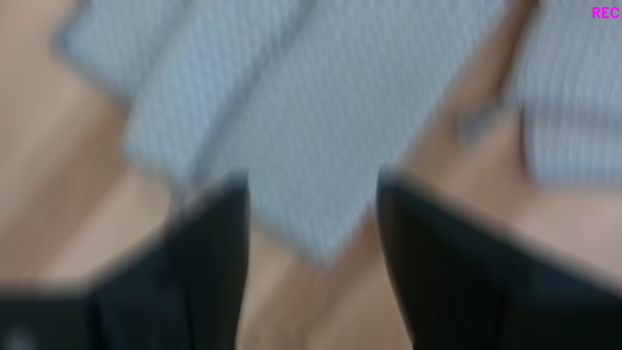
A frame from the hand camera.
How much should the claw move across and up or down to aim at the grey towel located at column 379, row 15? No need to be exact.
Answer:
Depth aside, aligning with the grey towel located at column 379, row 15 needs a move of 44 mm to the right and 25 mm up.
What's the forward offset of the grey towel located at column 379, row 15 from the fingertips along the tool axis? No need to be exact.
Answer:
The forward offset of the grey towel located at column 379, row 15 from the gripper's fingertips along the approach axis is 135 mm.
